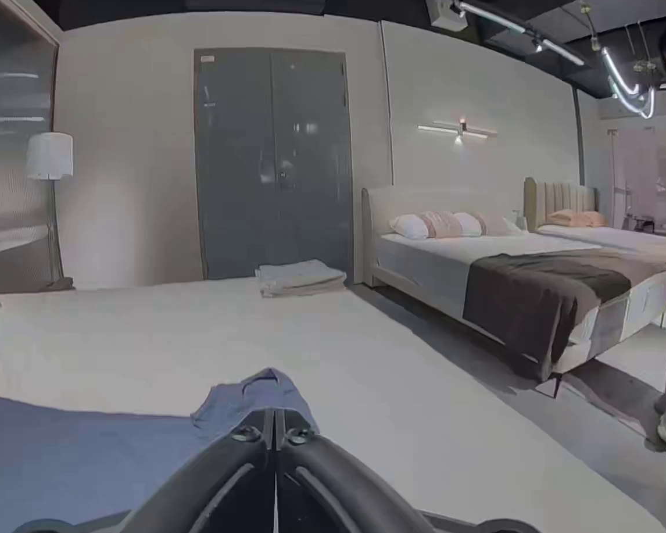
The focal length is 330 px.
<question>Along the viewing direction, how far away is the point at (357, 157) (meters)? Round it.</question>
<answer>3.1 m</answer>
<question>Between the point at (46, 115) and the point at (566, 161), which is further from where the shot was taken?</question>
<answer>The point at (566, 161)</answer>
<question>I'd like the distance from the camera to the point at (385, 379). Answer in meters. Round it.</question>
<answer>0.6 m</answer>
<question>How far from the camera would you say the point at (204, 275) is (meters)? Round it.</question>
<answer>2.8 m</answer>
<question>For this image, determine the depth of the point at (225, 291). Answer in meters. Round it.</question>
<answer>1.2 m</answer>
<question>Estimate depth: the point at (18, 259). Answer in meters. Round it.</question>
<answer>1.6 m</answer>
<question>Between the point at (566, 161) and the point at (225, 291), how far is it (meters)? Round it.</question>
<answer>5.3 m</answer>
<question>how far away is the point at (204, 275) from the point at (46, 115)
Answer in meters. Round it.</question>
<answer>2.1 m</answer>
